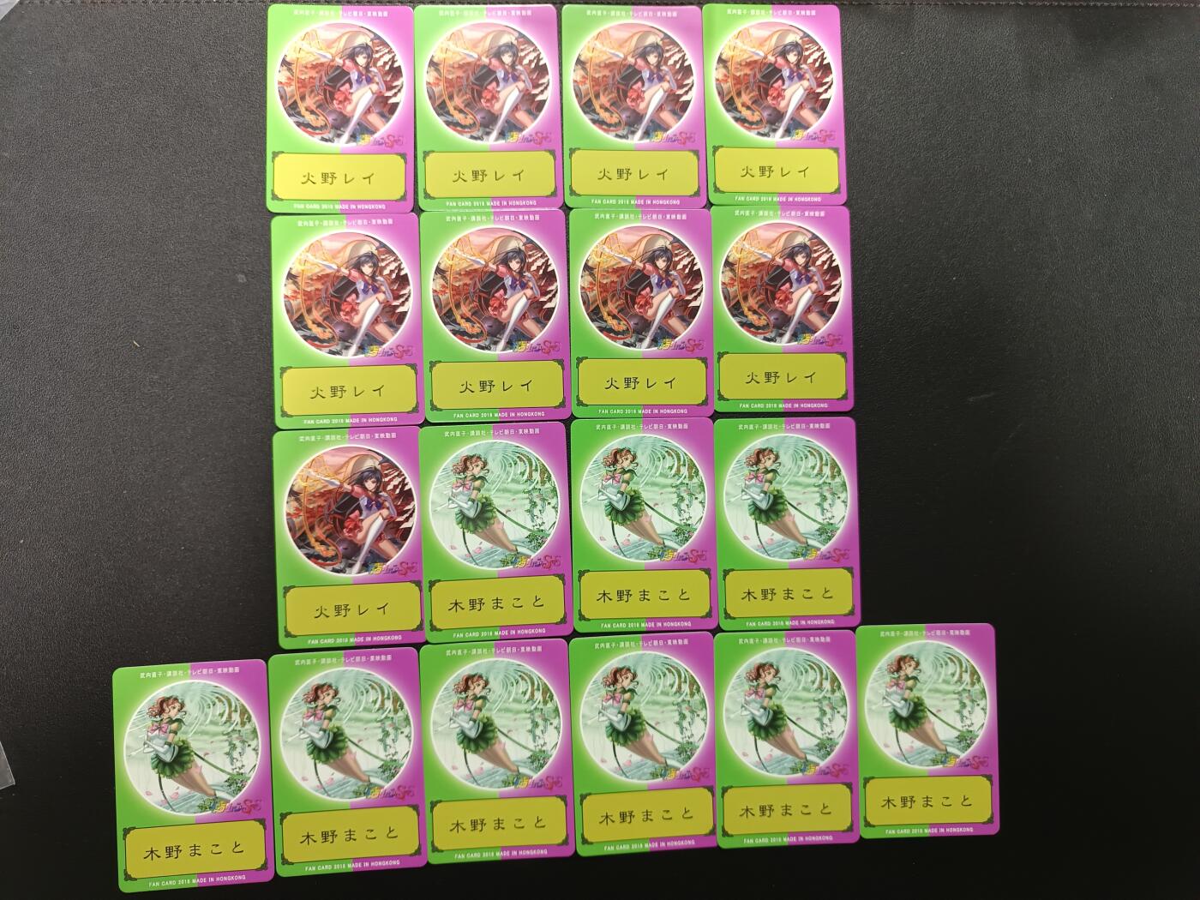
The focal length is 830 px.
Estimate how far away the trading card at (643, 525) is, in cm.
34.6
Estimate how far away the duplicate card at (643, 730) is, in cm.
34.3
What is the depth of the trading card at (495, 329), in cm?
34.4
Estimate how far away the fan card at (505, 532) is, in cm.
34.1
